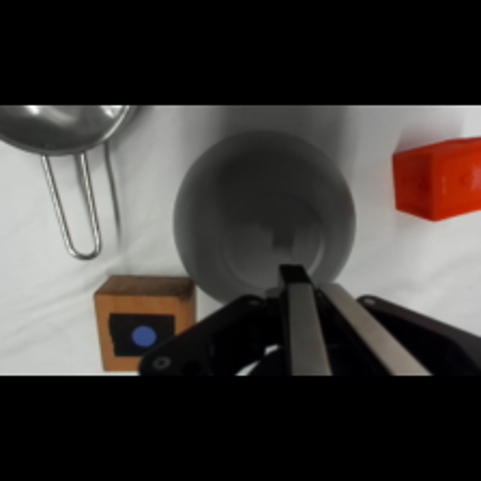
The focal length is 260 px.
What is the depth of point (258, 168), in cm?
20.2
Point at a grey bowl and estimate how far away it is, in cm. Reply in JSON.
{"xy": [258, 202], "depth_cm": 20.1}
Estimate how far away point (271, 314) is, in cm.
11.5
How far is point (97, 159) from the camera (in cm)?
24.1
